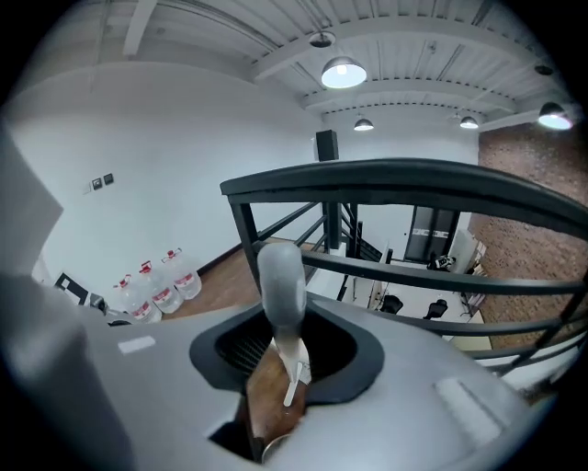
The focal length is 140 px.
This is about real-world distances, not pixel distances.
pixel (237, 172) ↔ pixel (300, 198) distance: 6.2 feet
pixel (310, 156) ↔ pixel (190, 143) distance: 10.3 feet
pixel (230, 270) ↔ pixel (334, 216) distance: 4.5 feet
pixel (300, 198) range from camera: 1.0 feet
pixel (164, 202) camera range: 3.7 feet
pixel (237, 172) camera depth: 6.0 feet
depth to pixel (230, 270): 5.2 feet
